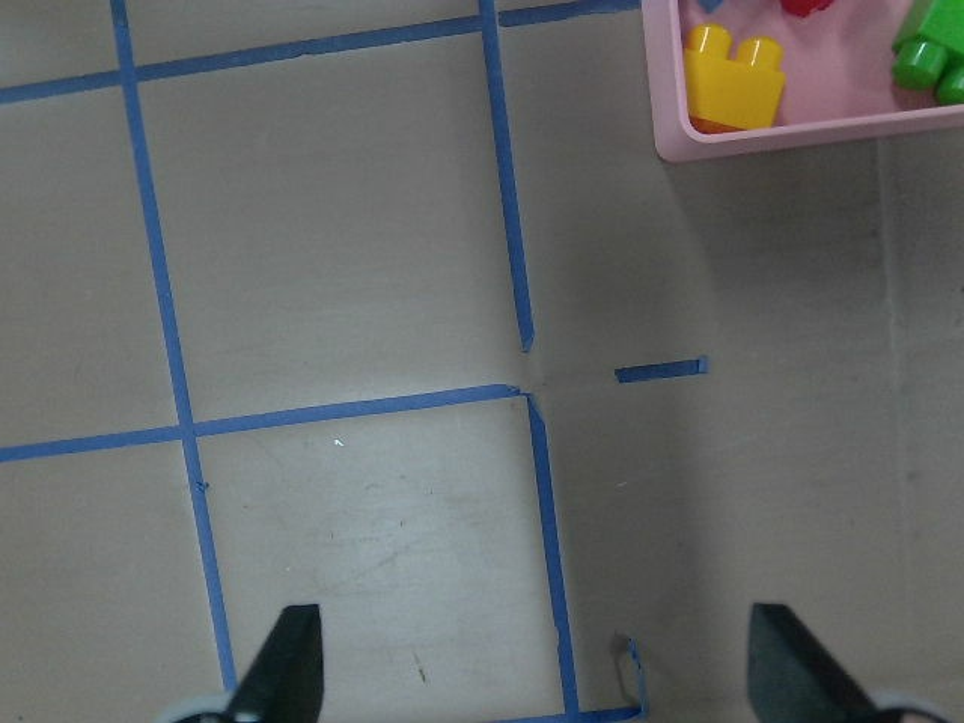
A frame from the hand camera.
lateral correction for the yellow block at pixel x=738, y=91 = Right
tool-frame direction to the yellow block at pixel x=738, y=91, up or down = Up
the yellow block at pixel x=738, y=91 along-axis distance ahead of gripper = 27.9 cm
